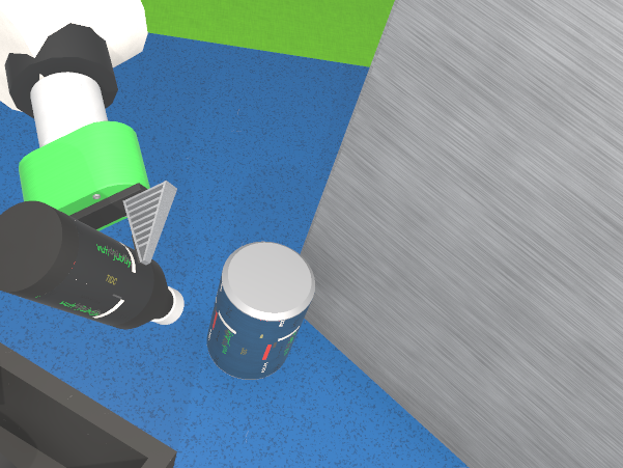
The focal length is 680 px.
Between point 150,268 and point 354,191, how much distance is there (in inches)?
6.19

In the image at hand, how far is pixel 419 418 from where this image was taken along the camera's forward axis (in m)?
0.606

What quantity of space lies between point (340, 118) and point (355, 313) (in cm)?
32.3

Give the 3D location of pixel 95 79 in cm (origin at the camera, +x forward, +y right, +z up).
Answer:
(55.5, -17.1, 12.3)

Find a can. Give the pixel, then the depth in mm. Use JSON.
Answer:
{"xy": [259, 309], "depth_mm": 514}

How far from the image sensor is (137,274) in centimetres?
47.4

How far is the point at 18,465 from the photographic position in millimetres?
515

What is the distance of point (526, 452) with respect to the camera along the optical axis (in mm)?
530

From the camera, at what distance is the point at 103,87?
1.854ft

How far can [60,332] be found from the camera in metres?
0.588

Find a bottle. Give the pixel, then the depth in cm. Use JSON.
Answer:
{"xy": [75, 269], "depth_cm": 41.7}

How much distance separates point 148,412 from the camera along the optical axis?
22.14 inches

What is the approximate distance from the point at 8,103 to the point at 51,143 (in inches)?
4.19

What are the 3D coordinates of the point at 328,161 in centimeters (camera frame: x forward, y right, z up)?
(78.4, 2.0, 8.4)

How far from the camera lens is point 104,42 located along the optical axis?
568 mm
